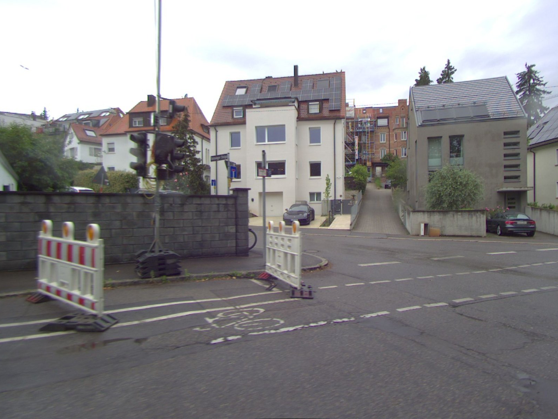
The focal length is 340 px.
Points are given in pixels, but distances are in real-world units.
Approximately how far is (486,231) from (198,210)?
18.8 meters

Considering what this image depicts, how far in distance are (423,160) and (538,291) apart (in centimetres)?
2293

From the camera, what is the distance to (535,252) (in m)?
12.0

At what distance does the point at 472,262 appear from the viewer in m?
9.92

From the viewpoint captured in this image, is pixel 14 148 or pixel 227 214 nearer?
pixel 227 214

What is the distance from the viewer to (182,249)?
9582 mm

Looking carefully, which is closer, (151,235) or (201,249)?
(151,235)

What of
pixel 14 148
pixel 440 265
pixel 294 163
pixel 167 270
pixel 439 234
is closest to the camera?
pixel 167 270

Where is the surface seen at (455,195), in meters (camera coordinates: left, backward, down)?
(-12.20, -23.22, -0.96)

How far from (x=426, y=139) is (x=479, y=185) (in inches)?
273

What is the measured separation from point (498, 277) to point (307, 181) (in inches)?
959

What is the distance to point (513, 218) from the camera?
63.6 ft

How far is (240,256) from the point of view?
982cm

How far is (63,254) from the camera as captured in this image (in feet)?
17.0

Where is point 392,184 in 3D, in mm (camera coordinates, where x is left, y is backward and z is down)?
(-14118, -42198, -3033)

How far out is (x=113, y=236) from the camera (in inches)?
344

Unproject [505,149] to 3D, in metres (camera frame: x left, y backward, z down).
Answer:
(-17.44, -25.69, -4.40)

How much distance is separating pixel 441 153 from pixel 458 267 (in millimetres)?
20664

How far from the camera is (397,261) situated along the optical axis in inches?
394

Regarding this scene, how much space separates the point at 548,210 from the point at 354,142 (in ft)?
147

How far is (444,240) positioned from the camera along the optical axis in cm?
1547

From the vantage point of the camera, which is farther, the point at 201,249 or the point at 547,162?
the point at 547,162

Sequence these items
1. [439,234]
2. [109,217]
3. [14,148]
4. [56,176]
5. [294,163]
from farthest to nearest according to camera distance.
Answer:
[294,163] > [439,234] > [56,176] > [14,148] > [109,217]
